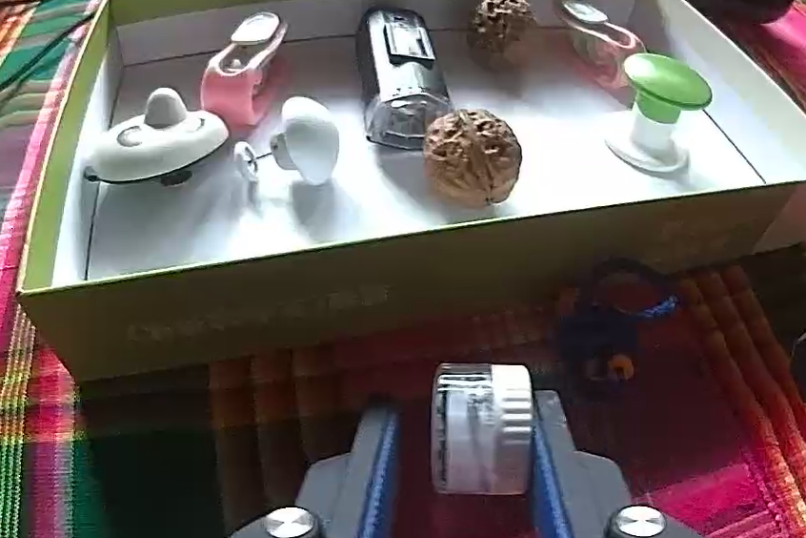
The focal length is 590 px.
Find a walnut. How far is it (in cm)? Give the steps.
Position in the image: (473, 152)
Opposite edges: (424, 157), (521, 157)
Apparent span = 521 - 424 = 97 px
Real span ~ 2.7 cm
Depth = focal length * real span / apparent span = 590 * 2.7 / 97 = 16.4 cm
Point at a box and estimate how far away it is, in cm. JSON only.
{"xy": [135, 277], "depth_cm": 10.0}
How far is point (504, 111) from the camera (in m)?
0.210
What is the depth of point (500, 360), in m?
0.144
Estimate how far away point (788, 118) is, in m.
0.191
